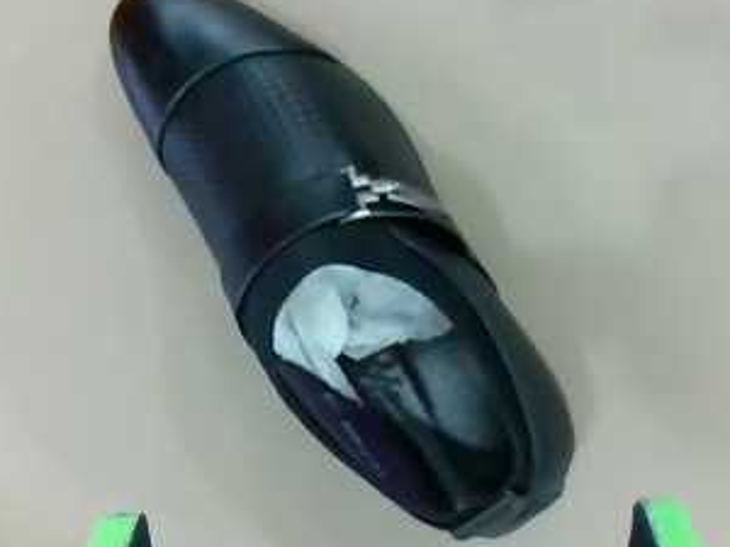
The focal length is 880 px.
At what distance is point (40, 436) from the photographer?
0.43 metres

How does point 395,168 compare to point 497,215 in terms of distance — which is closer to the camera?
point 395,168

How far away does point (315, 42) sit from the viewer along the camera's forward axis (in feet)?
1.25

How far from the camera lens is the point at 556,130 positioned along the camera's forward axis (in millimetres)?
356

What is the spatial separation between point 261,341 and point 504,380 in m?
0.08

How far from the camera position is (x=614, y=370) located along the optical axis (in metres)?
0.36

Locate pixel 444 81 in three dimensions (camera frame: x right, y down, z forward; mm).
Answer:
(33, -81, 366)

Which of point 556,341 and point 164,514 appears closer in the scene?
point 556,341

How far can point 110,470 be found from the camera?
418mm

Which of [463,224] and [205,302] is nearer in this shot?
[463,224]

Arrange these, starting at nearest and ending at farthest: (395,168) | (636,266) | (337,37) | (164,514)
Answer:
1. (395,168)
2. (636,266)
3. (337,37)
4. (164,514)

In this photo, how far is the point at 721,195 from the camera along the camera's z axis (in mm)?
341

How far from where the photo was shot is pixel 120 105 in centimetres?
40.5

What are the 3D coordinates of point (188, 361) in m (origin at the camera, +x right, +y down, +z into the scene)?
(-0.082, 0.041, 0.403)

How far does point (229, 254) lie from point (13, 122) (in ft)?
0.60

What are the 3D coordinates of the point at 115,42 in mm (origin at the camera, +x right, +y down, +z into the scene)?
(-111, -102, 372)

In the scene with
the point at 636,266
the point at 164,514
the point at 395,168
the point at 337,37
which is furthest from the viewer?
the point at 164,514

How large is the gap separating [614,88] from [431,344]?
0.451 ft

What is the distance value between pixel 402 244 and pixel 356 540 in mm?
164

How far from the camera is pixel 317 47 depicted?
0.36 meters

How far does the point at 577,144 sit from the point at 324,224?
125 millimetres

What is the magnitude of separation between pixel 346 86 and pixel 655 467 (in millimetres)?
204

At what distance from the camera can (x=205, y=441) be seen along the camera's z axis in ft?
1.32
